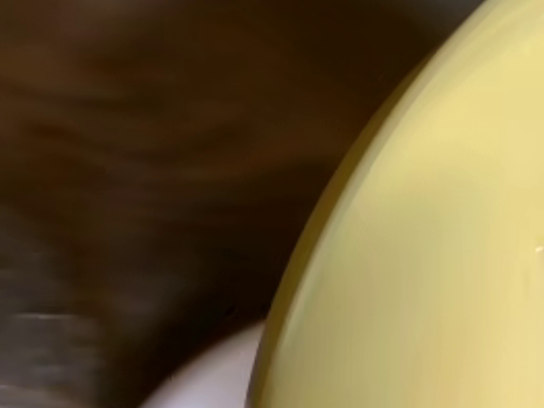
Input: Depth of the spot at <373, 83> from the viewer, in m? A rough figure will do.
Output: 0.25
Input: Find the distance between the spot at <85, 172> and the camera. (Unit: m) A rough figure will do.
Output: 0.24
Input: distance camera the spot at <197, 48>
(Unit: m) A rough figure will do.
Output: 0.23
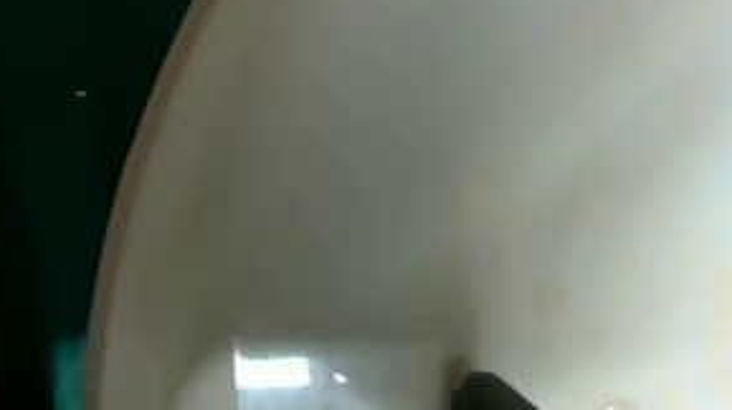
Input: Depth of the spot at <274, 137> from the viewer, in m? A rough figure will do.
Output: 0.09
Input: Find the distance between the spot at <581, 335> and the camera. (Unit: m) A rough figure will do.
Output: 0.10
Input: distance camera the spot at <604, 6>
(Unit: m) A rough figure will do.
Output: 0.09
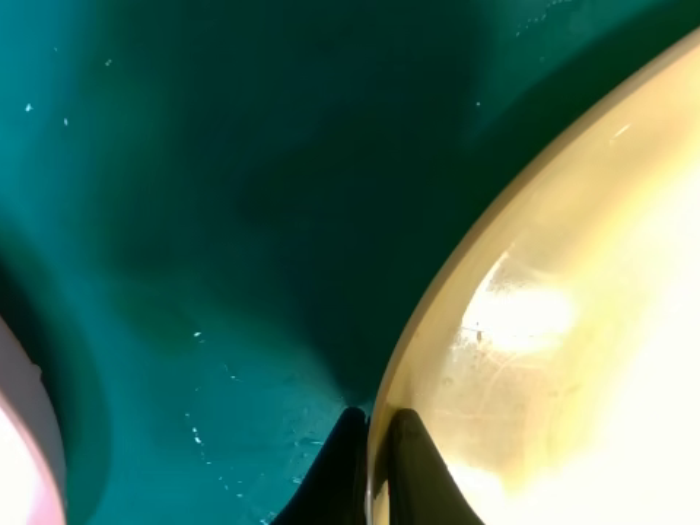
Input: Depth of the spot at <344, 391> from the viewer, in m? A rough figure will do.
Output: 0.10
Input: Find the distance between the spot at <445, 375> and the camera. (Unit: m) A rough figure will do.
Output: 0.09
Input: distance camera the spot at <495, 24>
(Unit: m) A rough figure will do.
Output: 0.07
